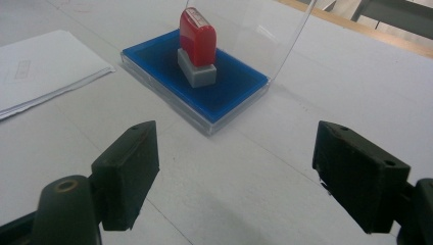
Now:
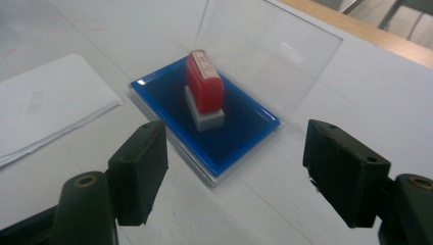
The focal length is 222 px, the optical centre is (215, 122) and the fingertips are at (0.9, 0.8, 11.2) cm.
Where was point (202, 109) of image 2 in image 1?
[197, 62]
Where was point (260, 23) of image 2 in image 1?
out of view
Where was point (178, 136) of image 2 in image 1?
[173, 91]
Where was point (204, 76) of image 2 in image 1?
[198, 25]
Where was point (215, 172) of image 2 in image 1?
[212, 117]
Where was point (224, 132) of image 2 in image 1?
[217, 87]
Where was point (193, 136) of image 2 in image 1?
[188, 91]
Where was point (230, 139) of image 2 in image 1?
[223, 93]
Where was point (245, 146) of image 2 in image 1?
[237, 98]
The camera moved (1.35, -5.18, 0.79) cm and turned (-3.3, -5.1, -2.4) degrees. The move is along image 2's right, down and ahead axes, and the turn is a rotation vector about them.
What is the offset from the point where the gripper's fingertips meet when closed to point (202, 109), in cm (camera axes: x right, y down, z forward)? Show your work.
In image 1: (197, 62)
Lens distortion: small
Corrected for the turn = (197, 62) rotated by (3.3, 5.1, 2.4) degrees = (219, 48)
Disparity in y = 48 − 109 = -61 px
Pixels from centre = 48 − 122 = -74 px
Depth = (focal length × move down − pixels from centre × move ahead) / disparity = (222 × (-5.18) − (-74) × 0.79) / (-61) = (-1149.96 − (-58.46)) / (-61) = -1091.5 / (-61) = 17.9 cm
Right of the camera = (x − centre x) × depth / focal length = (202 − 215) × 17.9 / 222 = -1.0 cm
Down from the camera = (y − centre y) × depth / focal length = (109 − 122) × 17.9 / 222 = -1.0 cm
From the fingertips = (right, down, depth) − fingertips = (-1.0, -1.0, 17.9) − (0.9, 0.8, 11.2) = (-1.9, -1.8, 6.7) cm
Between the fingers? no
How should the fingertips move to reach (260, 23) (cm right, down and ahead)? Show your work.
In image 1: out of view, so can't triangulate
Depth by eye ≈ 21.3 cm
Right of the camera = (x − centre x) × depth / focal length = (260 − 215) × 21.3 / 222 = 4.3 cm
Down from the camera = (y − centre y) × depth / focal length = (23 − 122) × 21.3 / 222 = -9.5 cm
From the fingertips = (right, down, depth) − fingertips = (4.3, -9.5, 21.3) − (0.9, 0.8, 11.2) = (3.4, -10.3, 10.1) cm
Between the fingers? no
